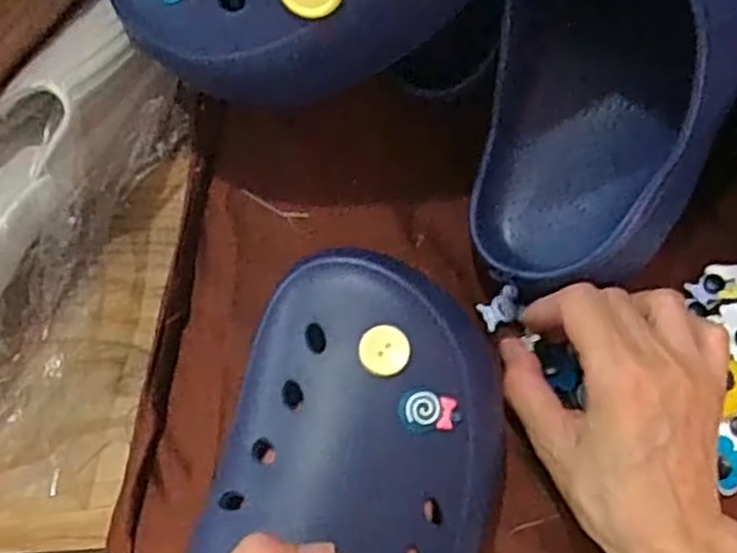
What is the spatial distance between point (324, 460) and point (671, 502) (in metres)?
0.145

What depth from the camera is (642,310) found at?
1.164ft

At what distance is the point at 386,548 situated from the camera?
29.6 cm

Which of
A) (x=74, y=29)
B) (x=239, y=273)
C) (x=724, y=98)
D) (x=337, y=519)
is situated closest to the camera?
(x=337, y=519)

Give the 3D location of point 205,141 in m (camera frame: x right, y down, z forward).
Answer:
(-0.093, -0.078, 0.436)

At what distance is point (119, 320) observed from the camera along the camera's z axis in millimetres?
404

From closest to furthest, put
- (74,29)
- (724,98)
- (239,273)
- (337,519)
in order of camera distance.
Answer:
1. (337,519)
2. (724,98)
3. (74,29)
4. (239,273)

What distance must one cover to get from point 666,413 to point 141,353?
0.257m

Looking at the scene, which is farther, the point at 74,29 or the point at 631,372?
the point at 74,29

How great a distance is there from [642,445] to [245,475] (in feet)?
0.536

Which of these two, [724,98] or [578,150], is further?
[578,150]

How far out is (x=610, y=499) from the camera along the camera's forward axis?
12.57 inches

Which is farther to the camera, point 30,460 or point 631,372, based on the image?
point 30,460

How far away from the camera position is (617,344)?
326 mm

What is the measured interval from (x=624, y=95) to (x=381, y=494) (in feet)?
0.754

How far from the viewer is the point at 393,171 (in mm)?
447

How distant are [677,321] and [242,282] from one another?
0.220 metres

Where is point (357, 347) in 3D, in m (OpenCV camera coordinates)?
(-0.004, 0.029, 0.311)

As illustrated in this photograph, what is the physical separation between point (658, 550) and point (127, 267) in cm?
29.6

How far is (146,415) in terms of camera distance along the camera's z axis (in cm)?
37.8

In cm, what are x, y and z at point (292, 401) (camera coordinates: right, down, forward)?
(-3.1, 5.1, 31.0)

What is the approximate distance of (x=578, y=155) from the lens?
0.386 metres

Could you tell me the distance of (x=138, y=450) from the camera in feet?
1.217
